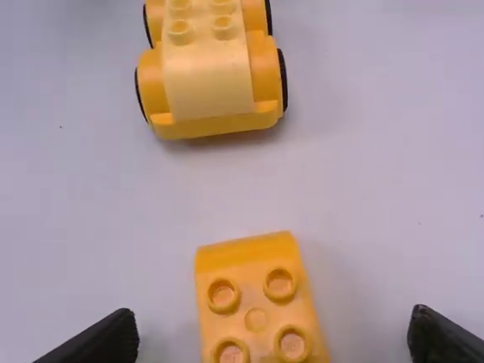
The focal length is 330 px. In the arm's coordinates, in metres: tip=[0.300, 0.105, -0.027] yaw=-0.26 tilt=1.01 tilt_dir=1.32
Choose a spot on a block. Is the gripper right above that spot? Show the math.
Block: at (262, 322)
Going straight down, the gripper lands at: (271, 325)
Offset right in the picture ~ -0.003 m
Offset up in the picture ~ -0.002 m
Picture right, in the arm's axes = (cos(yaw), sin(yaw)) = (cos(-0.26), sin(-0.26)) = (0.966, -0.257)
Picture up, in the arm's axes = (-sin(yaw), cos(yaw)) = (0.257, 0.966)
Move = offset right * picture right + offset up * picture up = -0.003 * (0.966, -0.257) + (-0.002) * (0.257, 0.966) = (-0.003, -0.001) m
Goal = tip + move = (0.300, 0.105) + (-0.003, -0.001) = (0.297, 0.104) m
Distance to move = sqrt((-0.003)**2 + (-0.001)**2) = 0.003 m
Lined up (within 0.02 m)? 0.003 < 0.02, so yes
